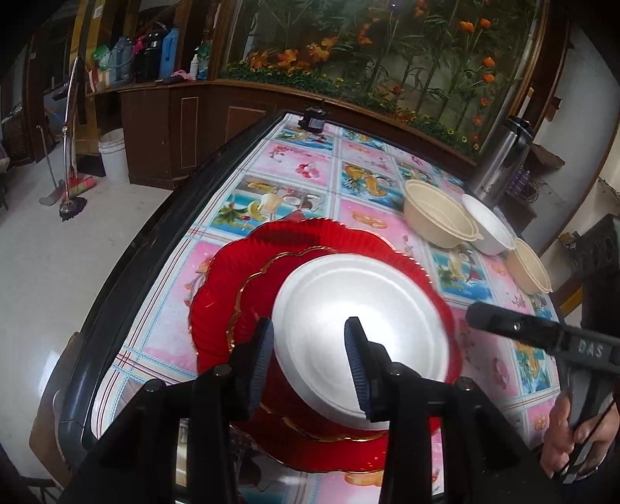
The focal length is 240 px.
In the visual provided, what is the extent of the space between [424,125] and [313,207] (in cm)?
131.8

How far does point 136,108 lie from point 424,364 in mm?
1695

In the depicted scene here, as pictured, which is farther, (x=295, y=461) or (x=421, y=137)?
(x=421, y=137)

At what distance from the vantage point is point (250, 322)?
0.522 feet

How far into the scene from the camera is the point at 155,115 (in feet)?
3.223

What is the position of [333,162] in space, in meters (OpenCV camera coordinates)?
(0.046, -0.192, 0.433)

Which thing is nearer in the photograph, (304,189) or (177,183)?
(304,189)

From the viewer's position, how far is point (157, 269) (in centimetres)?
19.2

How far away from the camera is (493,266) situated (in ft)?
1.185

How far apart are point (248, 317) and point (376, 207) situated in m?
0.275

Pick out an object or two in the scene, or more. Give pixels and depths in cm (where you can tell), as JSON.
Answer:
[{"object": "cream bowl", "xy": [438, 217]}, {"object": "tablecloth", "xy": [310, 171], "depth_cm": 38.3}, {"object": "white bowl", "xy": [488, 229]}, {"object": "plain white plate", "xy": [402, 324], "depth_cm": 17.9}]

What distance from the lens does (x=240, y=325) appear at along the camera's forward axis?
0.153m

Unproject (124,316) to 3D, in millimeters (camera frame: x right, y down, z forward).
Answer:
(-155, 46, 152)

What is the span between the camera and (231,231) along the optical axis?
0.249m

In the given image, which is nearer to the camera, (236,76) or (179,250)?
(179,250)

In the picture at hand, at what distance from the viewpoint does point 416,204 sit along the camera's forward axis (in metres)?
0.302

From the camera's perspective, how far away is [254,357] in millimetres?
89

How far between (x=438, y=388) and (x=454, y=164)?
1.587 metres
